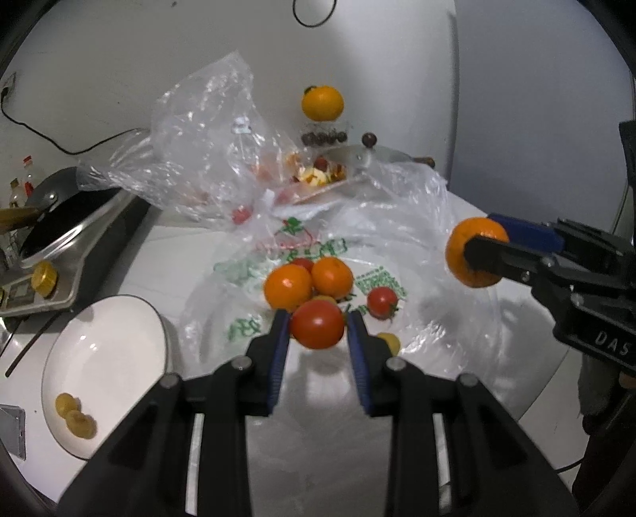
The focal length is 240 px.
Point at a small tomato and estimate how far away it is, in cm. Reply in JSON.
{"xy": [382, 302], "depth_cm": 20.0}
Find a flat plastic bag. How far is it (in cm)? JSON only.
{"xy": [417, 254], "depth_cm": 26.1}
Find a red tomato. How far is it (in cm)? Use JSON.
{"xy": [318, 324], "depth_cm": 11.0}
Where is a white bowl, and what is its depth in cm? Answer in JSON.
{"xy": [115, 341], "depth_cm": 17.5}
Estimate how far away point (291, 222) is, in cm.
27.8
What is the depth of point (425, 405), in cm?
5.6
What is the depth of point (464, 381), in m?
0.06
